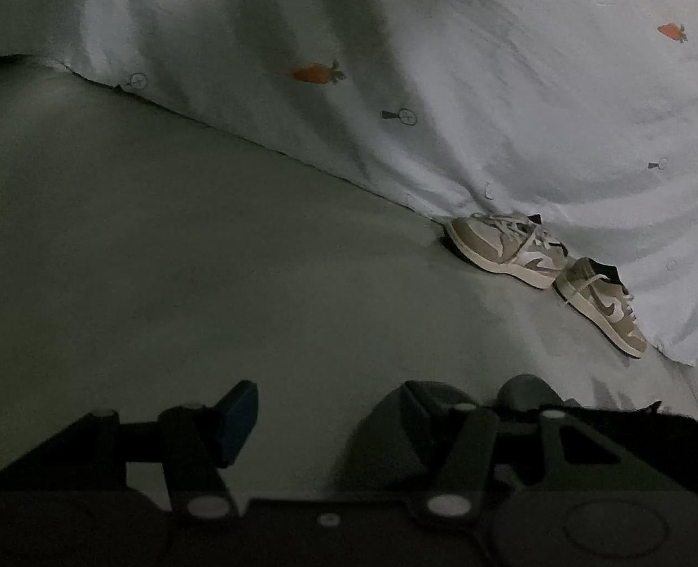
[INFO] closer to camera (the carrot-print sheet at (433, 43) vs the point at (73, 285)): point at (73, 285)
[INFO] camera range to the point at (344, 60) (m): 0.497
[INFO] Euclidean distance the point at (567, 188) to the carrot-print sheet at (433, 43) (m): 0.347
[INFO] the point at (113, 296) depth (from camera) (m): 0.259
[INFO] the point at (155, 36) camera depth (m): 0.441
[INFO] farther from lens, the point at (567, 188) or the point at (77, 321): point at (567, 188)
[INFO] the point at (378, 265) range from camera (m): 0.466
